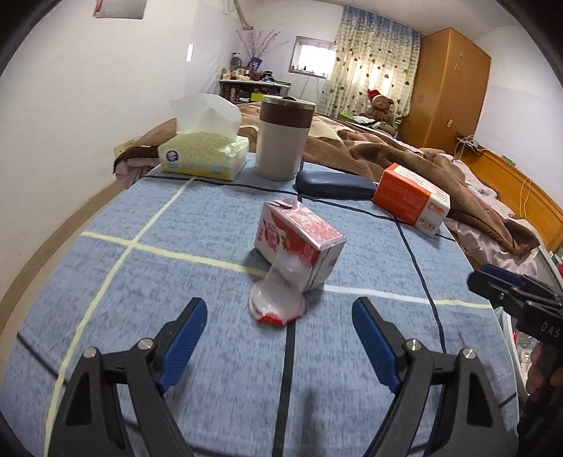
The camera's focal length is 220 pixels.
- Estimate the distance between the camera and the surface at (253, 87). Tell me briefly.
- Close to 1.950 metres.
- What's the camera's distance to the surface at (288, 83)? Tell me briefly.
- Looks like 2.034 metres.
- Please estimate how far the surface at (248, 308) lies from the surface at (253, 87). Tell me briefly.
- My estimate is 2.534 metres.
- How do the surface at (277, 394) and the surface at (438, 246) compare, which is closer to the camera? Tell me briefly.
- The surface at (277, 394), by the look of it.
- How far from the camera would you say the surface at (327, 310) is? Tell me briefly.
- About 0.173 metres.
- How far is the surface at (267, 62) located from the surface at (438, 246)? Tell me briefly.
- Close to 2.729 metres.
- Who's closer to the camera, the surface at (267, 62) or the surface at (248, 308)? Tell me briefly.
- The surface at (248, 308) is closer.
